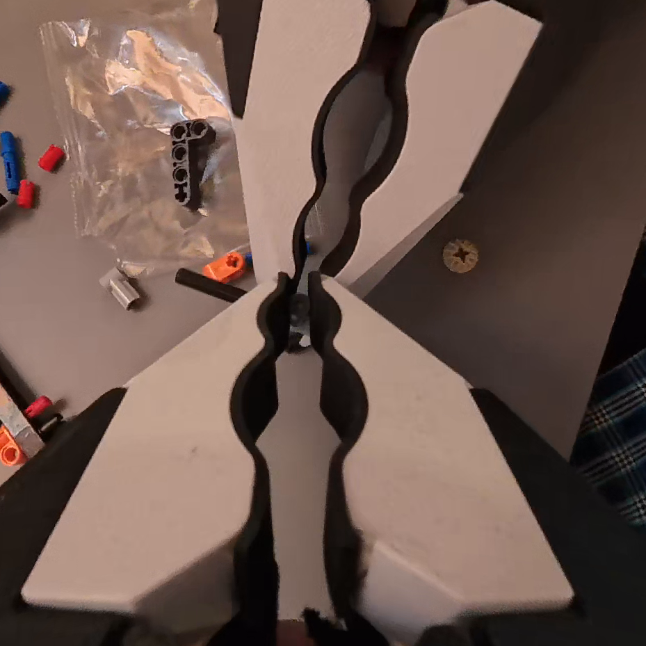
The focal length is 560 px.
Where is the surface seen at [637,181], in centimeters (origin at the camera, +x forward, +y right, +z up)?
(21.5, 11.6, 5.2)

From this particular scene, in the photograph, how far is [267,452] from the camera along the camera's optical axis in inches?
7.77

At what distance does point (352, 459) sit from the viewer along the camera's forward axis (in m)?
0.08

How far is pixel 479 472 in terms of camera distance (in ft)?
0.26

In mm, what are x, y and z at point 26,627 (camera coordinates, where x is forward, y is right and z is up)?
(59, -32, -33)

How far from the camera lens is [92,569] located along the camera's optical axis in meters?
0.07

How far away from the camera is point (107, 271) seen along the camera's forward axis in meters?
0.21

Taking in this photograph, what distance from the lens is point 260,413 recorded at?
0.344ft

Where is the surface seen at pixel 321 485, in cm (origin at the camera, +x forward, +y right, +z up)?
(19.5, -0.1, -5.8)

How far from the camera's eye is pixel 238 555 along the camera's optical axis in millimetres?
68

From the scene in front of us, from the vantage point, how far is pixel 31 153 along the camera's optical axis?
21.8 cm

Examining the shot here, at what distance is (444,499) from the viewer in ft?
0.24
